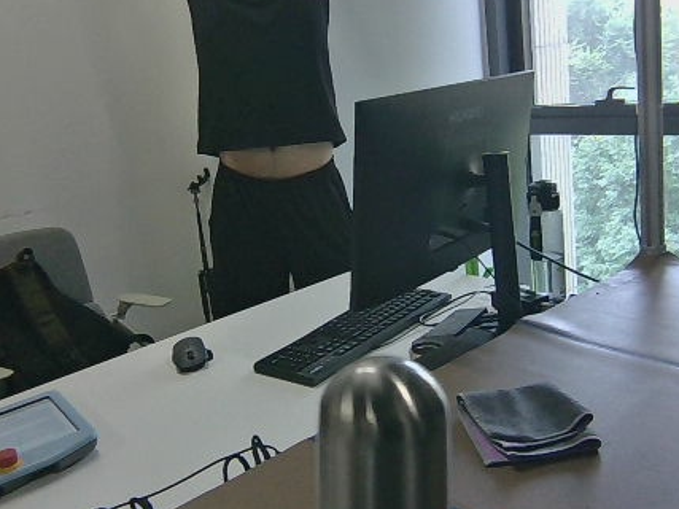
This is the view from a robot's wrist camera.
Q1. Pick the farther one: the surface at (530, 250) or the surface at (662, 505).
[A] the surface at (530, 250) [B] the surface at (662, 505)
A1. [A]

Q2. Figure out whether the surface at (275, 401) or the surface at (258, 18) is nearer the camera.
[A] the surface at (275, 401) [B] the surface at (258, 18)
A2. [A]

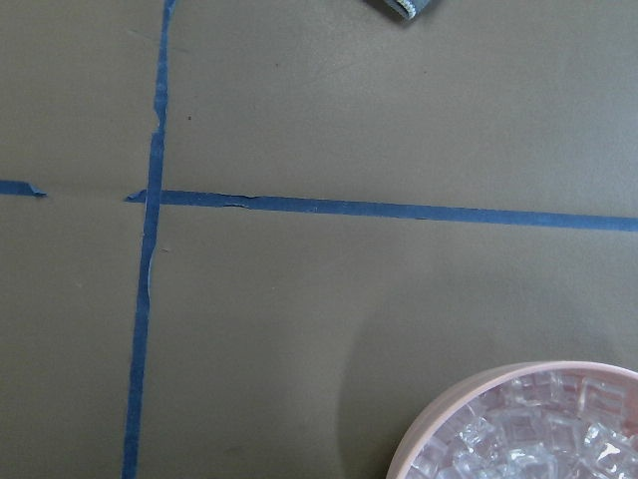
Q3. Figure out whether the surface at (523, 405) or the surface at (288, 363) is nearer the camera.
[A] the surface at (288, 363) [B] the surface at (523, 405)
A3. [B]

